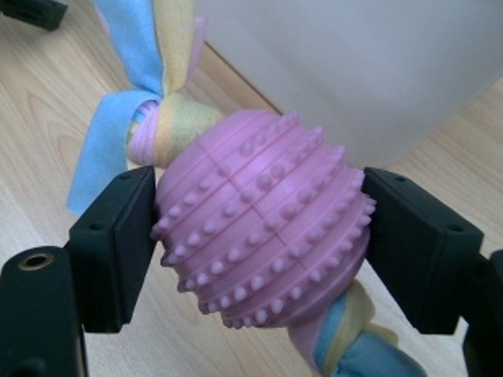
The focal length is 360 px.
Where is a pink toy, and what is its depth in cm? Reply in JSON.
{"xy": [261, 231], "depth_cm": 7.6}
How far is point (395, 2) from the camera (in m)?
0.119
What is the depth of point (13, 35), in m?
0.281
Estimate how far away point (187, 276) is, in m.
0.084
